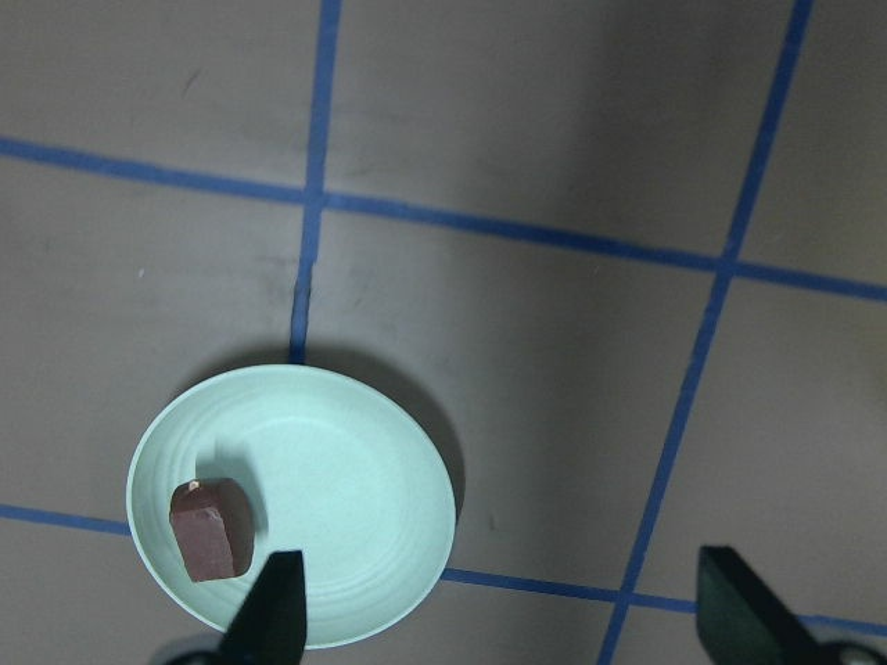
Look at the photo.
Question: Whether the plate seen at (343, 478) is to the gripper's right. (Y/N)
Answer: N

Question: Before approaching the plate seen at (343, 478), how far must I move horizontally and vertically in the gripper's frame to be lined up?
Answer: Go 3.1in left and 2.3in down.

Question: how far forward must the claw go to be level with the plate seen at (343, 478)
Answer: 9.5in or so.

